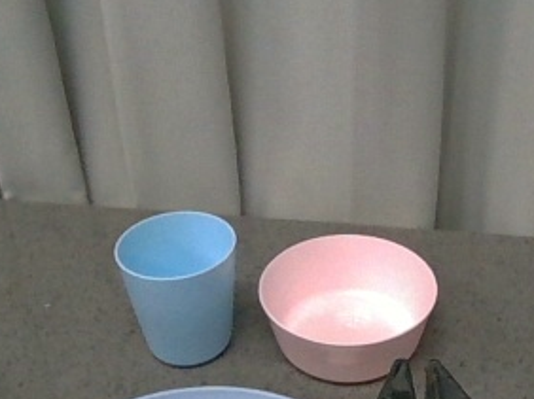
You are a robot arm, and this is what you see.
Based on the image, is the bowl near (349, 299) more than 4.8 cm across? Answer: Yes
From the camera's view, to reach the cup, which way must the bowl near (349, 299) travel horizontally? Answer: Left
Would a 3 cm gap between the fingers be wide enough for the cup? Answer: No
